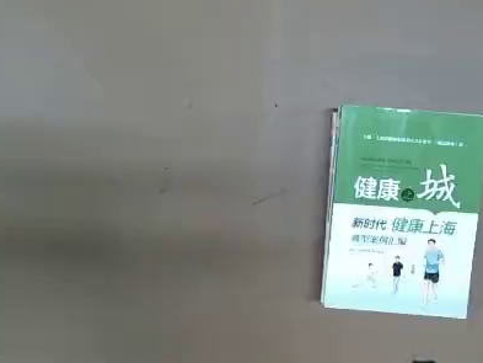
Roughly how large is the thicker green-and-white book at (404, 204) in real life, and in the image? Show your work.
True span: about 23.9 cm
Opposite edges: (396, 312), (412, 110)
Span in the image = sqrt((412 - 396)^2 + (312 - 110)^2) = 203 px
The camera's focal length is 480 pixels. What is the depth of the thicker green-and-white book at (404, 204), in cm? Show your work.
Depth = focal length * true span / span in the image = 480 * 23.9 / 203 = 56.5 cm
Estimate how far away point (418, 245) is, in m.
0.561
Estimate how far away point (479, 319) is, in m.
0.616
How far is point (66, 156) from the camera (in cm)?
57.8
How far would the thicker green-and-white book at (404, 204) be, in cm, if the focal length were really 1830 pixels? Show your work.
Depth = focal length * true span / span in the image = 1830 * 23.9 / 203 = 215.5 cm
